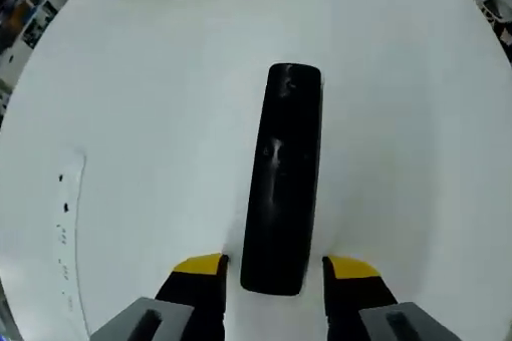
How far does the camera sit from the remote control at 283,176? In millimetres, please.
121
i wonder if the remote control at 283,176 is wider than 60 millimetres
Nope.
